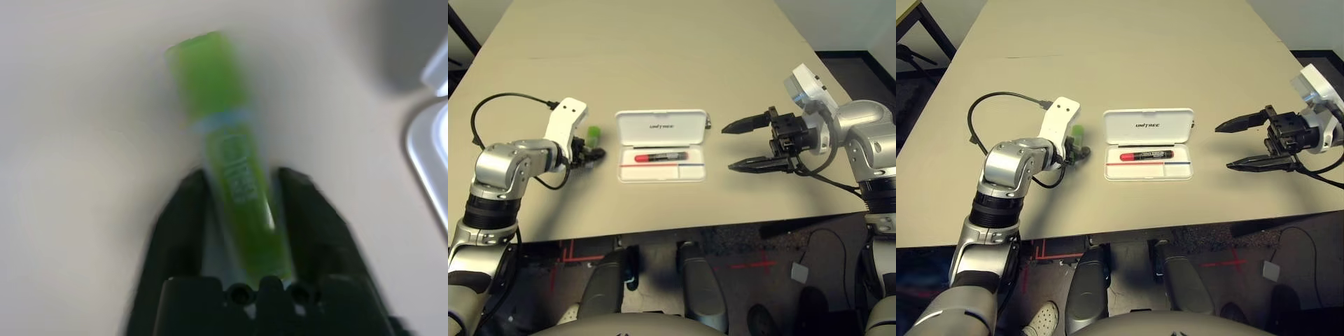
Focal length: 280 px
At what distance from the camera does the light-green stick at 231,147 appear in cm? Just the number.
10
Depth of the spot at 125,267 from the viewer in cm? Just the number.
12
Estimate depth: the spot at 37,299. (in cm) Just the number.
12
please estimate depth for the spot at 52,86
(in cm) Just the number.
12
